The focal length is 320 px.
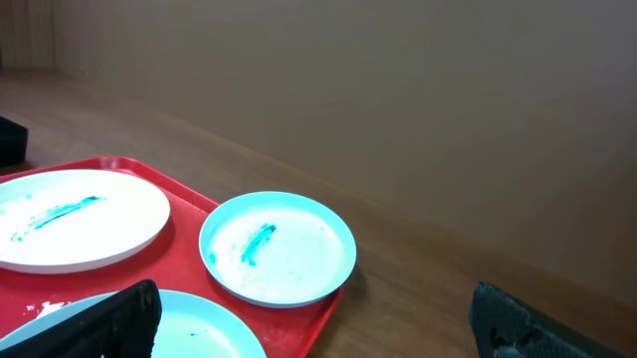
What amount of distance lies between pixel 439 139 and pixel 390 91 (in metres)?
0.120

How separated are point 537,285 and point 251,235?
46.3 cm

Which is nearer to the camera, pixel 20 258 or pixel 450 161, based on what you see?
pixel 20 258

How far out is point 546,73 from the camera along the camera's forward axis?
0.481 meters

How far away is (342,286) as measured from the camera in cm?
36.3

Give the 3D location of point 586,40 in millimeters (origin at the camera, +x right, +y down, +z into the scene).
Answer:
(385, -195, 454)

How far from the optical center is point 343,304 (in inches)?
14.29

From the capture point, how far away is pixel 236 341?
27.2 centimetres

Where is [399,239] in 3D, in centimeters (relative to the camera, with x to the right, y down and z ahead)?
(13.8, 10.1, 53.1)

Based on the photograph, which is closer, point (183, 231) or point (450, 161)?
point (183, 231)

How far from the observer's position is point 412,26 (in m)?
0.528

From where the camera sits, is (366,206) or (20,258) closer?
(20,258)

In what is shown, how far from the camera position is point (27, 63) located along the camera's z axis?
2.686 ft

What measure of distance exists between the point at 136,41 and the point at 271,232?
2.032 feet

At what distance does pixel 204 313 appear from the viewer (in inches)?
11.32

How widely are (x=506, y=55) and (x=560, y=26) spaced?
0.242ft

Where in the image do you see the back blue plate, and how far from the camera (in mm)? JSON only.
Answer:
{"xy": [279, 247], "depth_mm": 399}

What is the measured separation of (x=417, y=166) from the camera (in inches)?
23.32
